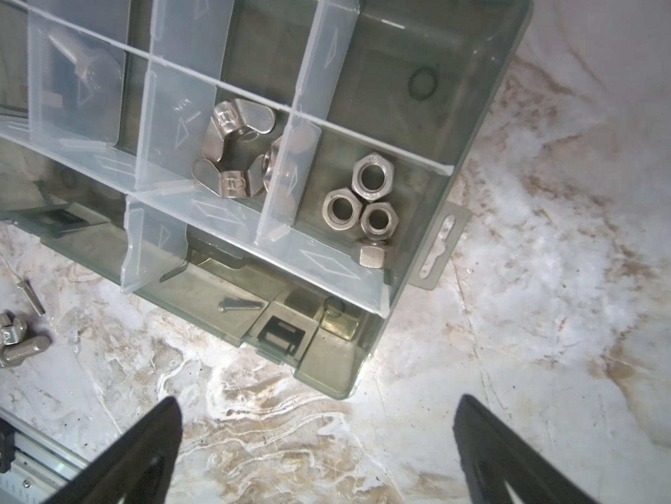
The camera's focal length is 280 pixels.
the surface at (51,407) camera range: 29.7 cm.
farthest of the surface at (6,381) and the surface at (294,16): The surface at (6,381).
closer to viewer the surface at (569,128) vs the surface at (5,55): The surface at (569,128).
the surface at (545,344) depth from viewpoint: 18.6 cm.
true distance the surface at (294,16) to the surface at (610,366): 27.4 cm.
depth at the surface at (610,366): 18.2 cm.
